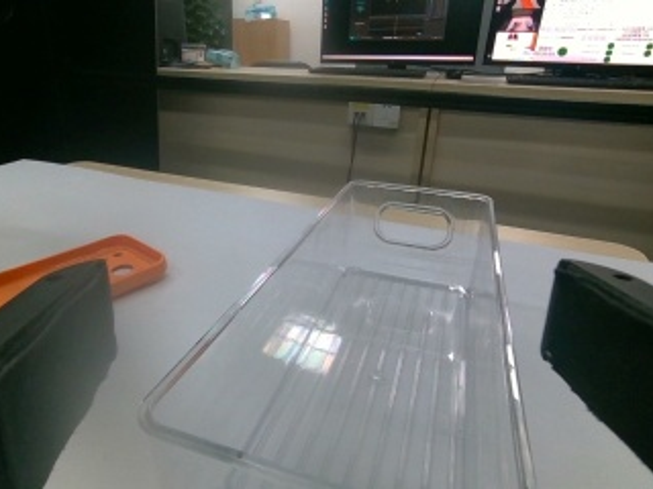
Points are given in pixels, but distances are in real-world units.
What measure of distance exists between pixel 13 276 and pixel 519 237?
0.481m

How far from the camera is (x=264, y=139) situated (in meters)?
1.644

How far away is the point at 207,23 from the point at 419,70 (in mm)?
1925

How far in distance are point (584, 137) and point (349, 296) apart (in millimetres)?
1345

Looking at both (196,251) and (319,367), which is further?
(196,251)

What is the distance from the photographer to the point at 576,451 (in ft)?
0.700

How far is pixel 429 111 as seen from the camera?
4.866 feet

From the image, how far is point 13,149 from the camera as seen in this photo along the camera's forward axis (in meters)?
1.347

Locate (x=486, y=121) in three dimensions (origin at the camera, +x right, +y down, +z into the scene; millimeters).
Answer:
(500, -389, 1443)

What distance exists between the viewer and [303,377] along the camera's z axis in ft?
0.786

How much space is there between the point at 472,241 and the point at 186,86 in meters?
1.179

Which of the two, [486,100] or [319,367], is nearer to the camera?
[319,367]

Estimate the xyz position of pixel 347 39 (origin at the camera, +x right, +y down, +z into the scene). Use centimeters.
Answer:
(8.3, -83.2, 180.6)

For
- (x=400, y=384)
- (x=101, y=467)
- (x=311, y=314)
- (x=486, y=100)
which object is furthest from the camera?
(x=486, y=100)

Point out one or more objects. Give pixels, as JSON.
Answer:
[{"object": "clear tray", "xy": [376, 337]}, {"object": "orange case", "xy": [27, 284]}]

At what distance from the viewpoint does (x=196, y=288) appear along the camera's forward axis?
0.320m

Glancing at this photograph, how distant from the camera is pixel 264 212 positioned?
1.533 ft

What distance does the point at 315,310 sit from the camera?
0.967 ft
